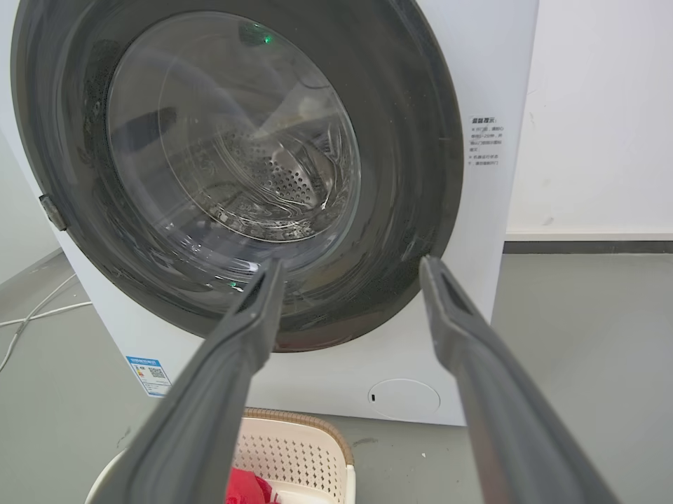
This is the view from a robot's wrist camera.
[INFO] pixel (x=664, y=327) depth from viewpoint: 71.1 centimeters.
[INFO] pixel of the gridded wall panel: No gridded wall panel in view.
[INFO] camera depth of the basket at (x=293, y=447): 52.4 centimeters.
